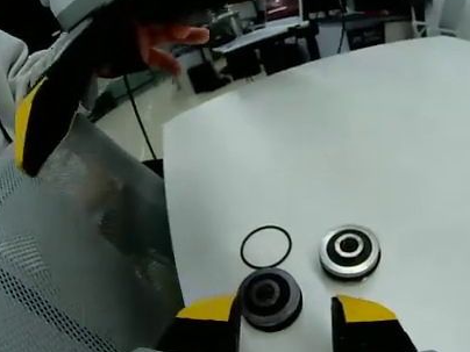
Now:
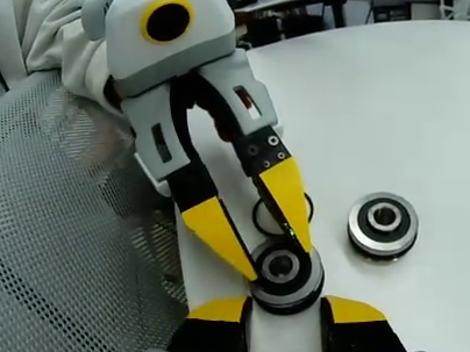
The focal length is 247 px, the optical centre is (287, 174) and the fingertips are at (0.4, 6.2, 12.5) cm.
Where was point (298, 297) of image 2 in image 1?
[279, 317]
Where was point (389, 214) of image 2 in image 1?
[352, 243]
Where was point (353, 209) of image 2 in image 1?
[322, 241]
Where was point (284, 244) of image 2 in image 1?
[267, 274]
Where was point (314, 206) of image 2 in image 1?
[292, 241]
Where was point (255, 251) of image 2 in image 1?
[243, 281]
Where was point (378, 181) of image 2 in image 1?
[346, 213]
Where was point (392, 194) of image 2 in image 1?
[356, 225]
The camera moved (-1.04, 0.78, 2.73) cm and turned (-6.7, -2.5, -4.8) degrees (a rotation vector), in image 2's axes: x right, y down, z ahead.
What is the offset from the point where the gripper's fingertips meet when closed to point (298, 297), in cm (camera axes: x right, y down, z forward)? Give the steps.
Same point in image 1: (279, 317)
Lens distortion: too large to triangulate
Depth by eye: about 11.1 cm
Right of the camera: about 0.6 cm
Down from the camera: about 6.0 cm
From the fingertips = (right, down, depth) - fingertips = (0.6, 6.0, 11.1) - (0.4, 6.2, 12.5) = (0.2, -0.2, -1.4) cm
Between the fingers? yes
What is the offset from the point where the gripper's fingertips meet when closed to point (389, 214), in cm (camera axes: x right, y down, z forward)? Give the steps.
Same point in image 1: (352, 243)
Lens distortion: too large to triangulate
Depth by eye: about 13.2 cm
Right of the camera: about 5.9 cm
Down from the camera: about 2.3 cm
From the fingertips = (right, down, depth) - fingertips = (5.9, 2.3, 13.2) - (0.4, 6.2, 12.5) = (5.5, -3.9, 0.7) cm
Between the fingers? no
